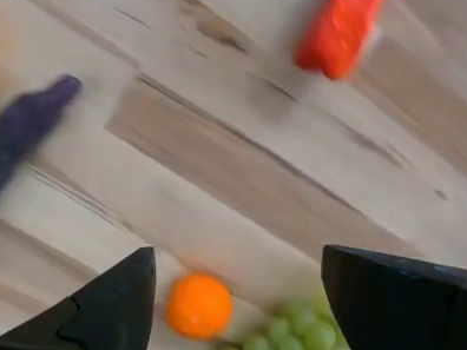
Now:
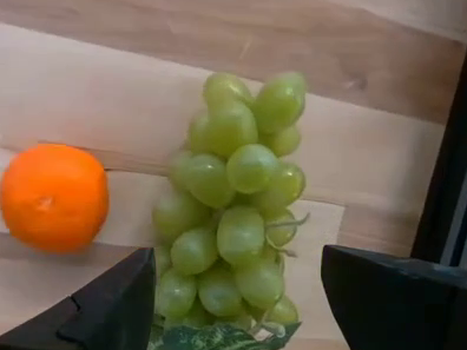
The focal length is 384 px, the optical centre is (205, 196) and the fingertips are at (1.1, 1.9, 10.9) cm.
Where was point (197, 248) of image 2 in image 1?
out of view
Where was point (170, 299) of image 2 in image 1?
out of view
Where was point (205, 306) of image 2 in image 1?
out of view
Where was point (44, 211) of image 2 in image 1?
[194, 324]
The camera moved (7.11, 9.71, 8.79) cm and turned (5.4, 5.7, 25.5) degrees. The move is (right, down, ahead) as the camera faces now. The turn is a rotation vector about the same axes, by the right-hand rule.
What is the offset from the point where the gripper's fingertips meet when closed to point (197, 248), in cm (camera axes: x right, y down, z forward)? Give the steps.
In image 1: out of view, so can't triangulate
Depth ≈ 15.3 cm
Right of the camera = (x - centre x) * depth / focal length = (197 - 205) * 15.3 / 384 = -0.3 cm
Down from the camera = (y - centre y) * depth / focal length = (248 - 196) * 15.3 / 384 = 2.1 cm
From the fingertips = (right, down, depth) - fingertips = (-0.3, 2.1, 15.3) - (1.1, 1.9, 10.9) = (-1.4, 0.2, 4.4) cm
If I closed now, would that point be between the fingertips? no
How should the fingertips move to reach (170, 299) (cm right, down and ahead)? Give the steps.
In image 1: out of view, so can't triangulate
Depth ≈ 15.3 cm
Right of the camera = (x - centre x) * depth / focal length = (170 - 205) * 15.3 / 384 = -1.4 cm
Down from the camera = (y - centre y) * depth / focal length = (299 - 196) * 15.3 / 384 = 4.1 cm
From the fingertips = (right, down, depth) - fingertips = (-1.4, 4.1, 15.3) - (1.1, 1.9, 10.9) = (-2.5, 2.2, 4.4) cm
If I closed now, would that point be between the fingertips? no
